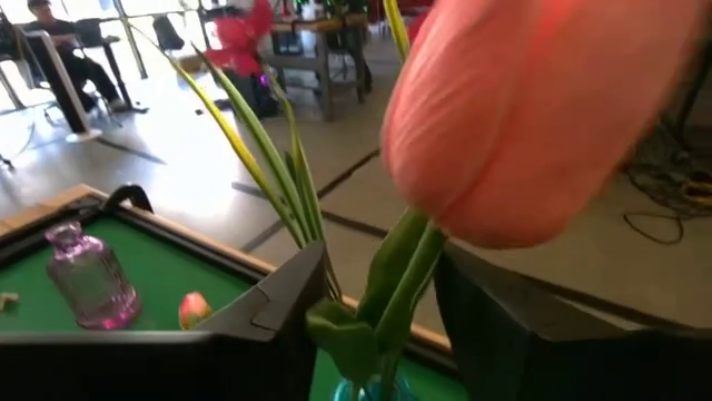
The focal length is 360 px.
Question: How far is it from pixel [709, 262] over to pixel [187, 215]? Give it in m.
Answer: 2.63

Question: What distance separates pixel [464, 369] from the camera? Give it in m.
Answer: 0.09

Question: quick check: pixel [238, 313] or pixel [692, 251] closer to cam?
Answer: pixel [238, 313]

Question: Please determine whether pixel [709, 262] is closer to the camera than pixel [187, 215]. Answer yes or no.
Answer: yes

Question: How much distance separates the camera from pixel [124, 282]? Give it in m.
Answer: 0.41

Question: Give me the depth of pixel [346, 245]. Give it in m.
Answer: 1.84

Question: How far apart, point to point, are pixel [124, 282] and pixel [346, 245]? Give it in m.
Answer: 1.46

